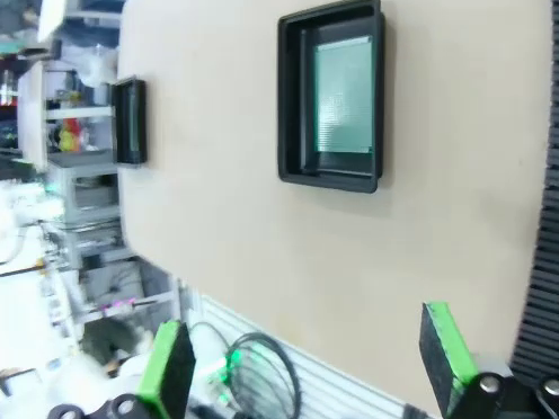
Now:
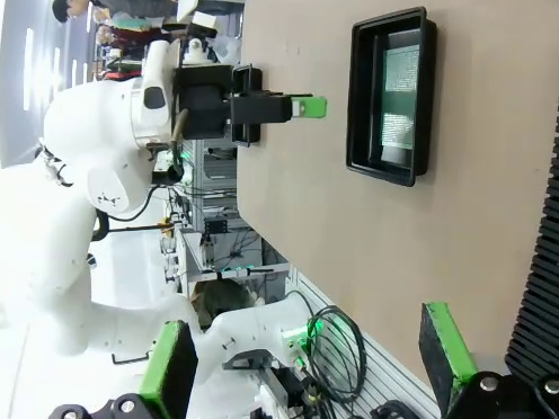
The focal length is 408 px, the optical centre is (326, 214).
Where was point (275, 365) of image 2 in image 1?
[193, 404]
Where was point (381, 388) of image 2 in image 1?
[324, 410]
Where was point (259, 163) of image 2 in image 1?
[154, 186]
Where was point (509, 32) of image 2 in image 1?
[477, 22]
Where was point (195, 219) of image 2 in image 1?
[71, 255]
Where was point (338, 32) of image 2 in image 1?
[251, 31]
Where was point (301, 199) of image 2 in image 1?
[212, 222]
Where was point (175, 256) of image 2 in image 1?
[56, 298]
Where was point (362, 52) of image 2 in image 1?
[289, 49]
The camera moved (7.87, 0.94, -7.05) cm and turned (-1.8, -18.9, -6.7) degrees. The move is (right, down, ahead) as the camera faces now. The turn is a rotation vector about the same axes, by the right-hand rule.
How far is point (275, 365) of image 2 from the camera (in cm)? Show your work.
In image 1: (193, 404)
Lens distortion: too large to triangulate
Depth ≈ 127.1 cm
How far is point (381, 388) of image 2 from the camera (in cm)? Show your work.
In image 1: (324, 410)
Lens distortion: too large to triangulate
Depth ≈ 80.5 cm
